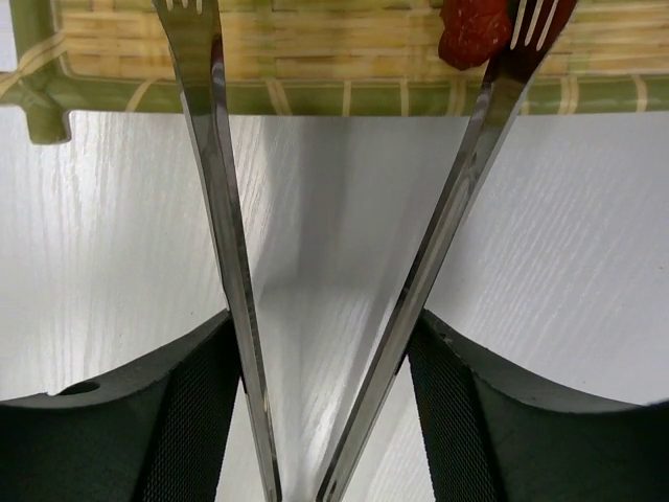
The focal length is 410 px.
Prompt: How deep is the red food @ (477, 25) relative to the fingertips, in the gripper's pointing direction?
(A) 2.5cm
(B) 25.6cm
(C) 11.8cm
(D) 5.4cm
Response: (A) 2.5cm

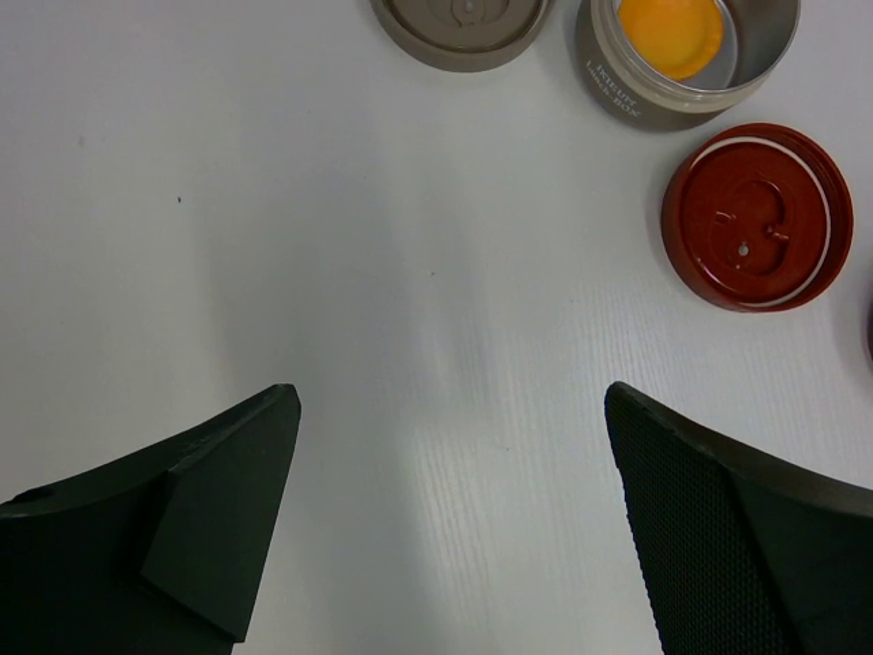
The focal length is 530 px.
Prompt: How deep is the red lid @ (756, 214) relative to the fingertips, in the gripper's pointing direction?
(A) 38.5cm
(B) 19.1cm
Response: (B) 19.1cm

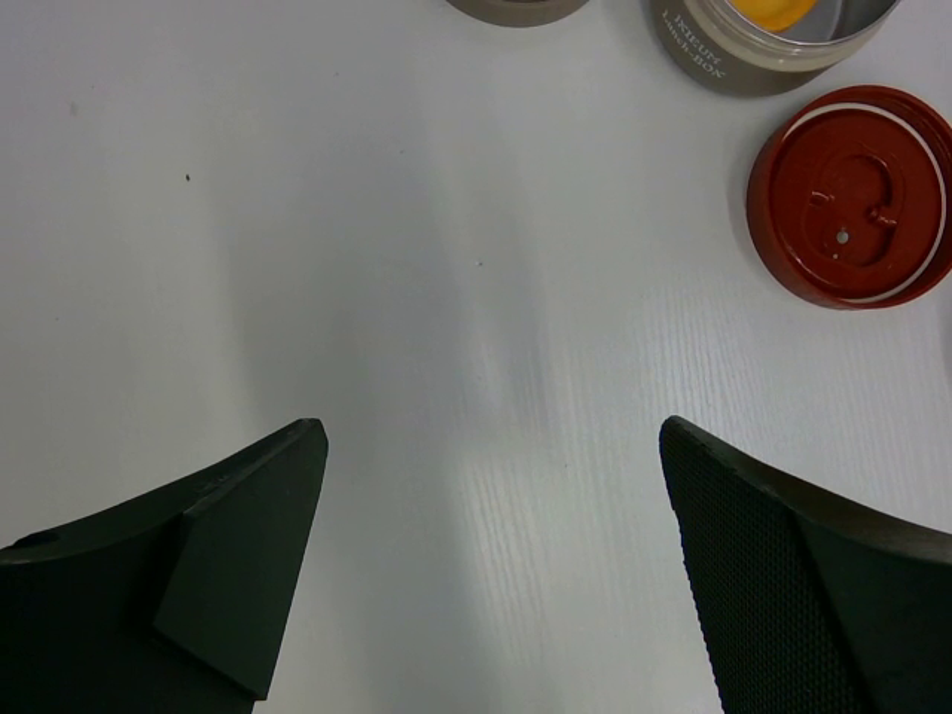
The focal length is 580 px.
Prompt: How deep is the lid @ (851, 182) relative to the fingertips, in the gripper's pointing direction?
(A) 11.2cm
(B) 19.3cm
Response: (B) 19.3cm

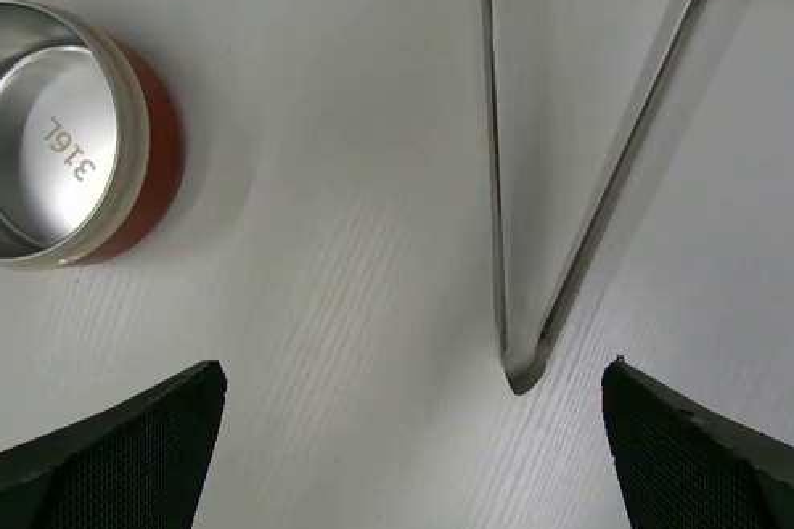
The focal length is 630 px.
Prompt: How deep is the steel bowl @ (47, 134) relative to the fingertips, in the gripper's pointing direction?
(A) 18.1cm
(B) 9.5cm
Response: (A) 18.1cm

